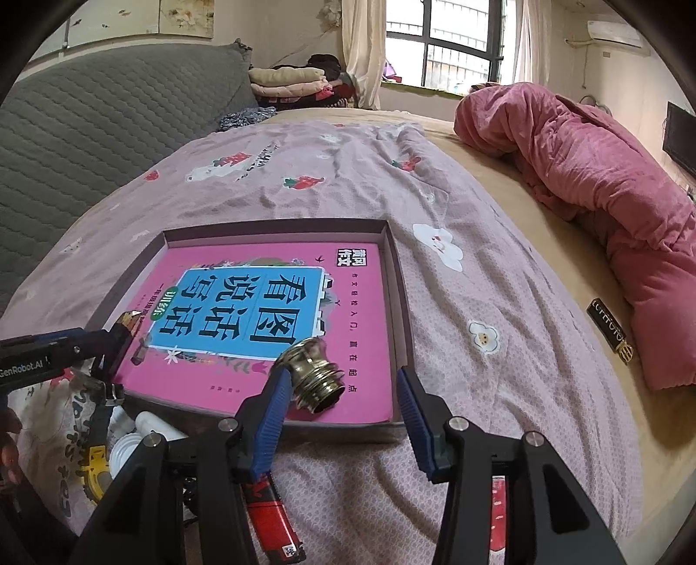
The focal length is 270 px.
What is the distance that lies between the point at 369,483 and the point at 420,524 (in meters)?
0.044

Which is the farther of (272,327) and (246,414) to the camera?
(272,327)

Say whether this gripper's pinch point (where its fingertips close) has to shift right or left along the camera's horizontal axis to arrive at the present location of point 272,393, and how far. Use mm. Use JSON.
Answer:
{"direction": "left", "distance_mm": 28}

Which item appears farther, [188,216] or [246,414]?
[188,216]

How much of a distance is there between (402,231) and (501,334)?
17.1 cm

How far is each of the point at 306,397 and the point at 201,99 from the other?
1.397 metres

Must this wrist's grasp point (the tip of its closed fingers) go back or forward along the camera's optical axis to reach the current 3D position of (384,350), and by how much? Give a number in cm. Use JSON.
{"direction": "forward", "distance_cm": 7.0}

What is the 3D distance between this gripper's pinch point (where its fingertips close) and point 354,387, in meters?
0.053

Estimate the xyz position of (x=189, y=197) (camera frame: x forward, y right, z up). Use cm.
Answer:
(42.5, -30.3, 20.7)

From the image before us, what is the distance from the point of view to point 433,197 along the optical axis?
0.416 meters

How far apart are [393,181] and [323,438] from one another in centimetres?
45.3

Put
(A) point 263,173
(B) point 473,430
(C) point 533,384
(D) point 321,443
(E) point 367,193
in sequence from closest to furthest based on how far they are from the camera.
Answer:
(B) point 473,430
(D) point 321,443
(C) point 533,384
(E) point 367,193
(A) point 263,173

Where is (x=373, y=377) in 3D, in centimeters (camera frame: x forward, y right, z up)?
(18.3, 2.0, -5.2)

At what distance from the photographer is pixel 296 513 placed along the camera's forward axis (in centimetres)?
12.5

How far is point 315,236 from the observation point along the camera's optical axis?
0.996 feet

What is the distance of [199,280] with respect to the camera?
10.33 inches

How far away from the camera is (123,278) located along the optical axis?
231mm

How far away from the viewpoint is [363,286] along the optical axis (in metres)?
0.252

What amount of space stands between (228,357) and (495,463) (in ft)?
0.632

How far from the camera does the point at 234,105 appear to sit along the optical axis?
110.6 cm

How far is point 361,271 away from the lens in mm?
268

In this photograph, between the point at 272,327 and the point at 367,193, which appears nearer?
the point at 272,327

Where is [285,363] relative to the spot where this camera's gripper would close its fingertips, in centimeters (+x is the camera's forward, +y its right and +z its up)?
(2.1, -3.6, 0.2)

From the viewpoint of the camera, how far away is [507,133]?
53.6 centimetres

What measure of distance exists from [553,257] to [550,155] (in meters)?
0.318

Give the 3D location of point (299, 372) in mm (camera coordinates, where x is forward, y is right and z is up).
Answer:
(148, -26, -39)

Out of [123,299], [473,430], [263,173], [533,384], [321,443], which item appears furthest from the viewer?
[263,173]
